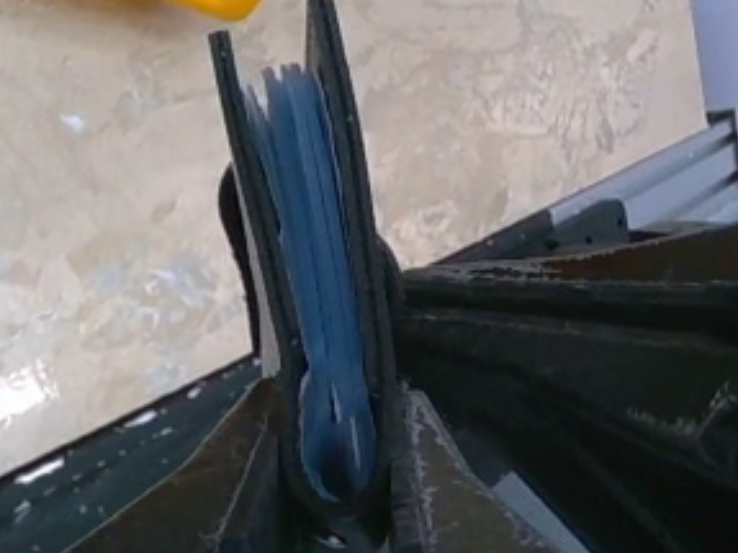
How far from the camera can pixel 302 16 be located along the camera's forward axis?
438mm

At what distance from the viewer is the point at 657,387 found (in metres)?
0.129

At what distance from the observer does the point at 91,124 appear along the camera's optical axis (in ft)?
1.190

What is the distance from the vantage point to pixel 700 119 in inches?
28.92

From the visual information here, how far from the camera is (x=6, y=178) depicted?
0.340 metres

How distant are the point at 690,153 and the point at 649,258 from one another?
60.1 cm

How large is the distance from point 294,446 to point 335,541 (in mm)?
15

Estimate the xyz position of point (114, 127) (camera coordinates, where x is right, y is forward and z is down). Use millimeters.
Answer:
(-94, 370, -55)

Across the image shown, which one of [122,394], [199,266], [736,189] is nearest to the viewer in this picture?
[122,394]

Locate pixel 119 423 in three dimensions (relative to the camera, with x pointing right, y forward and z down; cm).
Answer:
(-9.2, 37.3, 5.4)

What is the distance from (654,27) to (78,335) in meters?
0.481

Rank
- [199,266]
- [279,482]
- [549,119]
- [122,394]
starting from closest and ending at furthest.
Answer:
[279,482] → [122,394] → [199,266] → [549,119]

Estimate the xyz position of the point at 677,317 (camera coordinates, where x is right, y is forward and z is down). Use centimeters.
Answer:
(4.3, 13.9, 0.6)

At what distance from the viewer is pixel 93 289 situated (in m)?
0.365

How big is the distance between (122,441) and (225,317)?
66 millimetres

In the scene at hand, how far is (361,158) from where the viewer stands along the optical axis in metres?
0.134

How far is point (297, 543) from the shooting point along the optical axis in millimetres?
125

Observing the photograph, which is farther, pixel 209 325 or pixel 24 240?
pixel 209 325

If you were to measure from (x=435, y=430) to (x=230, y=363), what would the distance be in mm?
299

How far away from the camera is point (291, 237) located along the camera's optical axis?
0.434ft

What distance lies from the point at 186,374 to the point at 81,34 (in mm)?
134

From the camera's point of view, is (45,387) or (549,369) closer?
(549,369)

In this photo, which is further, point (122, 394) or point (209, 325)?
point (209, 325)
